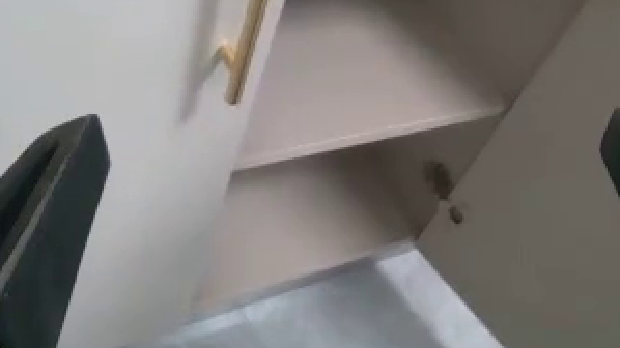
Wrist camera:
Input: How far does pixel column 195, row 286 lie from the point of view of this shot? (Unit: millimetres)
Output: Around 786 mm.
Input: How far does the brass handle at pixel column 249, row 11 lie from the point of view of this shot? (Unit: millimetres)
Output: Around 436 mm.
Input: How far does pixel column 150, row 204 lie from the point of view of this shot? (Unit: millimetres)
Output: Around 590 mm.
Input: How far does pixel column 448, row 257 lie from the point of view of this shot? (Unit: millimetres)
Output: Around 983 mm.
